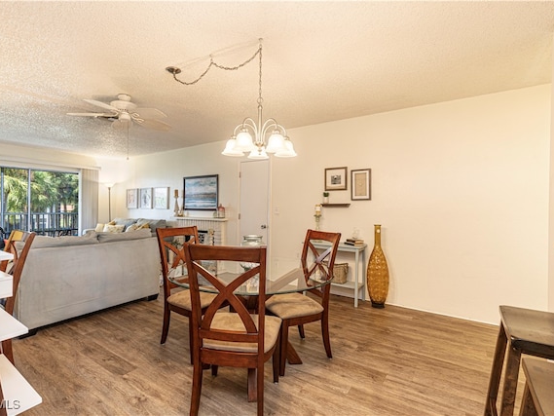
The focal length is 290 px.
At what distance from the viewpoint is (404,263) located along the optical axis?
3581 mm

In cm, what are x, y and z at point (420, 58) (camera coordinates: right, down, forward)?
(116, -121, 238)

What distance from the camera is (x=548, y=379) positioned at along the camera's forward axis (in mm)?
1030

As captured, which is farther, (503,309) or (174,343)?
(174,343)

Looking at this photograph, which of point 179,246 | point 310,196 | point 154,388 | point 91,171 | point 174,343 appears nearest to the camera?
point 154,388

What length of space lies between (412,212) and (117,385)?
11.1 ft

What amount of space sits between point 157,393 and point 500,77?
12.6 ft

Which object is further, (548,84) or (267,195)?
(267,195)

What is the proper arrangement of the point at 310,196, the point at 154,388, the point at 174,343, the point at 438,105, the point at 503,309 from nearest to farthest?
1. the point at 503,309
2. the point at 154,388
3. the point at 174,343
4. the point at 438,105
5. the point at 310,196

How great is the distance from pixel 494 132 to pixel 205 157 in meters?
4.44

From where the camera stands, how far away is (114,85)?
9.28 ft

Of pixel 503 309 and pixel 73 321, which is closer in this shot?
pixel 503 309

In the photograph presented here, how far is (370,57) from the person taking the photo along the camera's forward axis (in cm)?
235

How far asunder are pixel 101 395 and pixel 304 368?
1.37 metres

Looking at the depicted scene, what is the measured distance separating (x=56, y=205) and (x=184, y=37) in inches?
264

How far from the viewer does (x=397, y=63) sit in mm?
2453

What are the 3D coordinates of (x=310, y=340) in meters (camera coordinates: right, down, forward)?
(0.30, 1.21, 2.63)

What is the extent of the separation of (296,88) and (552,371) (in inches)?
108

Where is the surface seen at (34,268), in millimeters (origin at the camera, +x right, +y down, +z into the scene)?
(-2241, 557, 2530)

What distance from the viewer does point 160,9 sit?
67.8 inches

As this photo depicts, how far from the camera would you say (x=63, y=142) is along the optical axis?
5.36 meters

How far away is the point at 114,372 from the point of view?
6.58ft

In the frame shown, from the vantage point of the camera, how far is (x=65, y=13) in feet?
5.70
